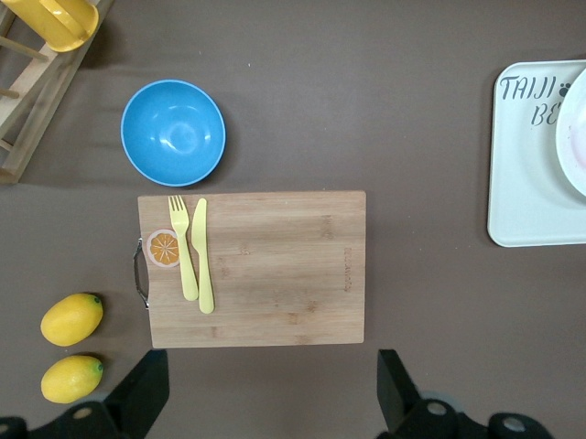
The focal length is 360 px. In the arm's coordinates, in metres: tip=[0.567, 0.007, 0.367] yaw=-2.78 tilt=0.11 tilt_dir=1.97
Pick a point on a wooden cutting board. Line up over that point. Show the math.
Wooden cutting board: at (286, 251)
Spot straight below the gripper: (287, 216)
Gap right in the image ≈ -0.004 m
Gap up in the image ≈ -0.051 m
Image right, in the arm's axes = (cos(yaw), sin(yaw)) = (cos(-2.78), sin(-2.78)) = (-0.935, -0.354)
Image up, in the arm's axes = (-sin(yaw), cos(yaw)) = (0.354, -0.935)
Move = gap right * image right + gap up * image up = -0.004 * (-0.935, -0.354) + (-0.051) * (0.354, -0.935) = (-0.014, 0.049) m
Target = tip + move = (0.567, 0.007) + (-0.014, 0.049) = (0.553, 0.056) m
Distance to move = sqrt((-0.014)^2 + 0.049^2) = 0.051 m
Lined up before the move (within 0.02 m)? 0.051 >= 0.02, so no
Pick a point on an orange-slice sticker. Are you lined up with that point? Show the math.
Orange-slice sticker: at (161, 242)
Spot straight below the gripper: (287, 216)
Gap right in the image ≈ -0.187 m
Gap up in the image ≈ -0.033 m
Image right, in the arm's axes = (cos(yaw), sin(yaw)) = (cos(-2.78), sin(-2.78)) = (-0.935, -0.354)
Image up, in the arm's axes = (-sin(yaw), cos(yaw)) = (0.354, -0.935)
Move = gap right * image right + gap up * image up = -0.187 * (-0.935, -0.354) + (-0.033) * (0.354, -0.935) = (0.163, 0.097) m
Target = tip + move = (0.567, 0.007) + (0.163, 0.097) = (0.730, 0.104) m
Distance to move = sqrt(0.163^2 + 0.097^2) = 0.190 m
Lined up (within 0.02 m)? 0.190 >= 0.02, so no
